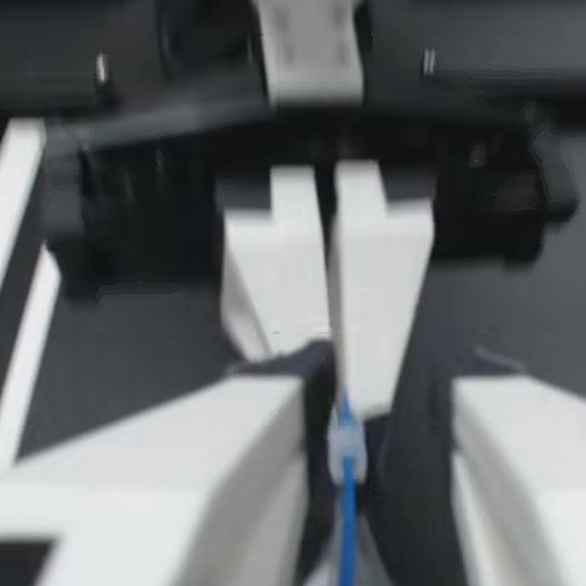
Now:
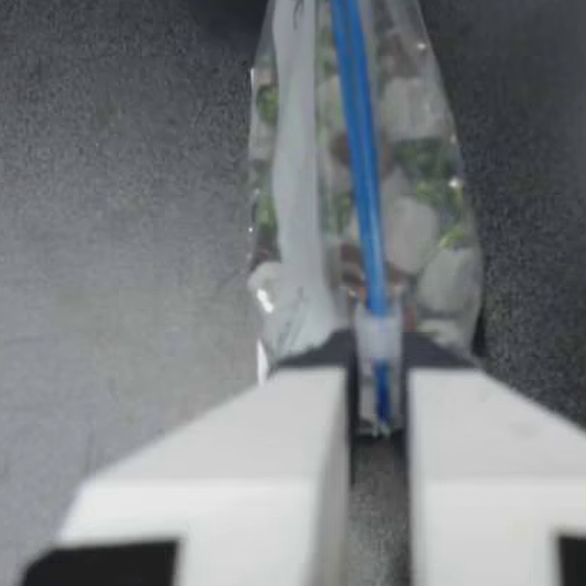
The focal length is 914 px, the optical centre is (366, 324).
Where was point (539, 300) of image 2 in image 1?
out of view
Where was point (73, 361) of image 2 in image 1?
out of view
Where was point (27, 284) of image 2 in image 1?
out of view
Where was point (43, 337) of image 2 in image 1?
out of view
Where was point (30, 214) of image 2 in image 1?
out of view
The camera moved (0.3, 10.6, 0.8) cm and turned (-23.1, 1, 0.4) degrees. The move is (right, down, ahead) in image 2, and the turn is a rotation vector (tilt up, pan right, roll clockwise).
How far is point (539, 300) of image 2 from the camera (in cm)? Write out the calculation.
Match in image 1: out of view, so can't triangulate
Depth by eye ≈ 29.3 cm
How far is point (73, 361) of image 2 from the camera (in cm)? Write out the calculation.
Match in image 1: out of view, so can't triangulate
Depth by eye ≈ 28.2 cm
